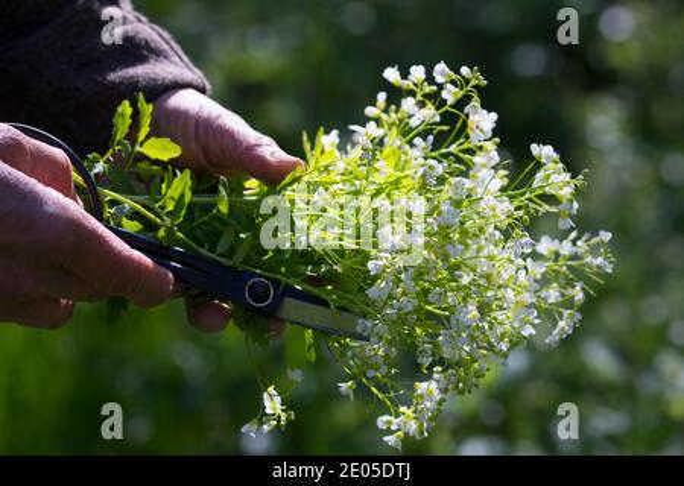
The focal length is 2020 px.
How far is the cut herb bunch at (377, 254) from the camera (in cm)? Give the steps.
Opposite edges: (116, 110), (471, 388)
Physical size ≈ 19.2 cm
Size in the image = sqrt((471 - 116)^2 + (388 - 110)^2) = 451 px
Distance from the camera = focal length * physical size / size in the image = 2020 * 19.2 / 451 = 86.0 cm
